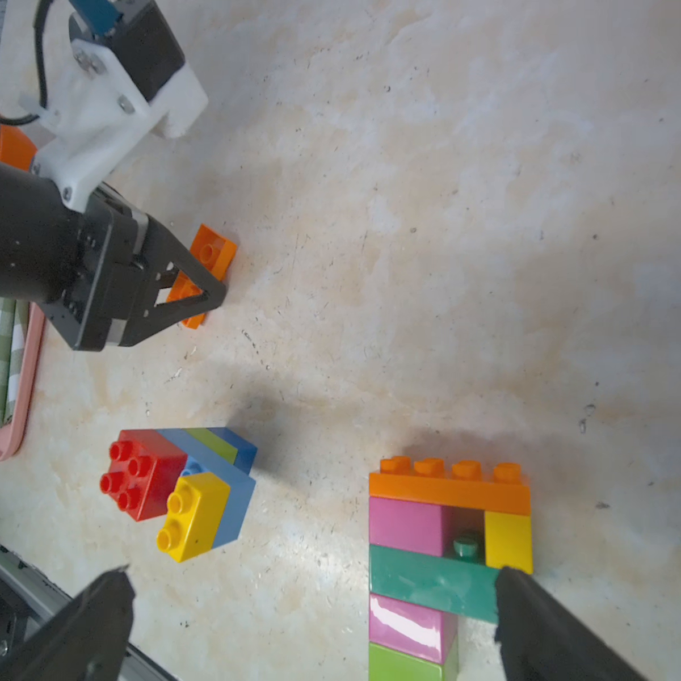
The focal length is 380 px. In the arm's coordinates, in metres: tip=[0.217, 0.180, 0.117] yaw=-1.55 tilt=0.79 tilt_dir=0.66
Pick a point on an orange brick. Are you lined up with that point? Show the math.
Orange brick: at (407, 480)
Spot straight below the gripper: (408, 517)
Gap right in the picture ≈ -0.001 m
Gap up in the picture ≈ 0.013 m
Picture right, in the arm's axes = (cos(yaw), sin(yaw)) = (cos(-1.55), sin(-1.55)) = (0.021, -1.000)
Picture up, in the arm's axes = (-sin(yaw), cos(yaw)) = (1.000, 0.021)
Move = gap right × picture right + gap up × picture up = -0.001 × (0.021, -1.000) + 0.013 × (1.000, 0.021) = (0.013, 0.001) m
Goal = tip + move = (0.217, 0.180) + (0.013, 0.001) = (0.230, 0.181) m
Distance to move = √(0.013² + 0.001²) = 0.013 m
Lined up (within 0.02 m)? 0.013 < 0.02, so yes
